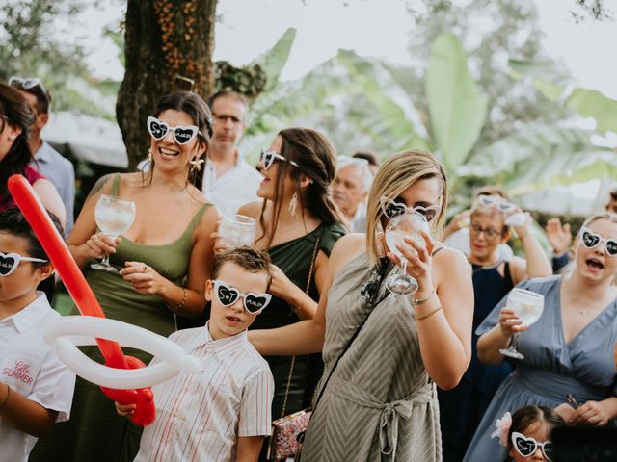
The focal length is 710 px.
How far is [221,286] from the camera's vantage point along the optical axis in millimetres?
2900

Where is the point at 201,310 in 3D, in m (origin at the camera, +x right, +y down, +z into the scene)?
(-0.55, 0.41, 3.67)

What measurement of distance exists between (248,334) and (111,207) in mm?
896

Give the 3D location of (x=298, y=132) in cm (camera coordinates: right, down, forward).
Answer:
(-6, -55, 399)

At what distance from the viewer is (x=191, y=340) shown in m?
3.04

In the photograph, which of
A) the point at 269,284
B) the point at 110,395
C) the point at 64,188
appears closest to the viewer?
the point at 110,395

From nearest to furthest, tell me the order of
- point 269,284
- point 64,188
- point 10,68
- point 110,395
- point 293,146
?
point 110,395 → point 269,284 → point 293,146 → point 64,188 → point 10,68

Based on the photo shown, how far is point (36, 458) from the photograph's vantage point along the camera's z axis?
11.6ft

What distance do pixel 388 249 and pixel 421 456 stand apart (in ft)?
2.72

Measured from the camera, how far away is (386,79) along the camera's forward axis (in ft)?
42.5

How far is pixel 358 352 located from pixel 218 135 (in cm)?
358

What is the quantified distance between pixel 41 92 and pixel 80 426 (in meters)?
3.18

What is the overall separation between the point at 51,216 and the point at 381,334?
65.7 inches

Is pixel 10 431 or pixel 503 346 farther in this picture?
pixel 503 346

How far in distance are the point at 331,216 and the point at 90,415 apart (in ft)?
5.35

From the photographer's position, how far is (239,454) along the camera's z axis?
283cm

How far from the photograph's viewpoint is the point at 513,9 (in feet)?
85.6

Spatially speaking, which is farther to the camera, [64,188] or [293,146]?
[64,188]

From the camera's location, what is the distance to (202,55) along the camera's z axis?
18.0 feet

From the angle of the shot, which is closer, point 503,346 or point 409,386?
point 409,386

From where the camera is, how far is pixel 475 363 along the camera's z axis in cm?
533

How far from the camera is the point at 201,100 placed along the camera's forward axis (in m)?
3.85

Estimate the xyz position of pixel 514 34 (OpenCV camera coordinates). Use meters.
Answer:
(7.62, -7.30, 26.34)
